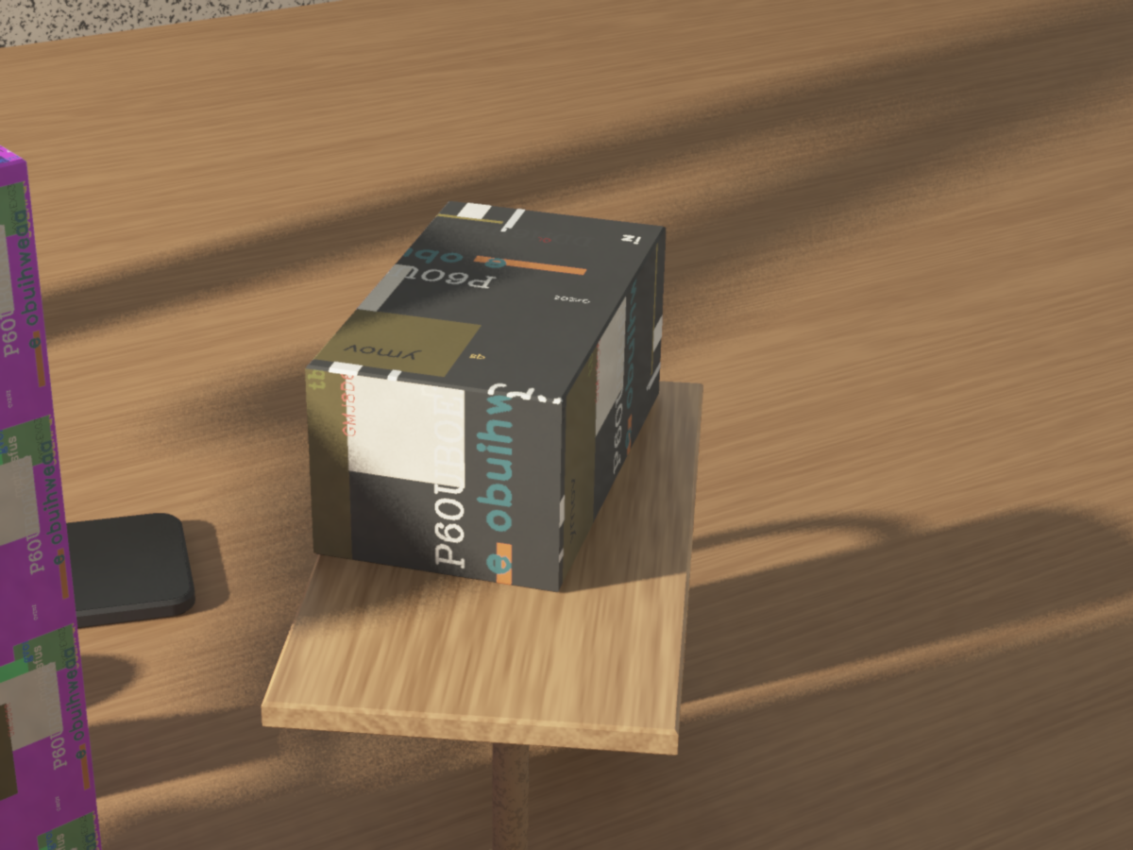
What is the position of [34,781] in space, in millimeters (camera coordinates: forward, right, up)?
(632, -161, -108)

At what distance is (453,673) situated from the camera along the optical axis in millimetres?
543

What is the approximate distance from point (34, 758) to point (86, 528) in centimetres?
27.7

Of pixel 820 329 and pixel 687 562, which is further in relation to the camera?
pixel 820 329

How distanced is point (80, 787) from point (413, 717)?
0.545 feet

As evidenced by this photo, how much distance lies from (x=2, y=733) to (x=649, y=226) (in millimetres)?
250

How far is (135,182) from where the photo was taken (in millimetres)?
1274

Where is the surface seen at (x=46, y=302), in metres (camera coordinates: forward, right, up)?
(1.118, -0.279, 0.066)

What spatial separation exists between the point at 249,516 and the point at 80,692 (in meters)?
0.30

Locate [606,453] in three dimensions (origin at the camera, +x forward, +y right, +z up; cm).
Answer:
(61.6, 1.2, -0.9)

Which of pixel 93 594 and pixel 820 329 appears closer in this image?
pixel 93 594

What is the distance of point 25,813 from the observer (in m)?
0.63

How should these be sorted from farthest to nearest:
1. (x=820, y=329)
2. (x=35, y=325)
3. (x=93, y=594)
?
1. (x=820, y=329)
2. (x=93, y=594)
3. (x=35, y=325)

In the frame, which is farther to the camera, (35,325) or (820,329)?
(820,329)

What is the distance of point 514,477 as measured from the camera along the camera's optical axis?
56.4 centimetres

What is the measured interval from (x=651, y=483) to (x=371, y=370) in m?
0.11

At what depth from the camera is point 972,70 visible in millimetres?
1497

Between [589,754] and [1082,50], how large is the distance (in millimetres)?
943

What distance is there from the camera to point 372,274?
1.16m

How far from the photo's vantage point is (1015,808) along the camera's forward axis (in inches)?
29.55

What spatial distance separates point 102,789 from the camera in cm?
75.1

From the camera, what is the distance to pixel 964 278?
1.17 m

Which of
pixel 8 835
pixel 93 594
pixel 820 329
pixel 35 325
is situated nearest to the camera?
pixel 35 325
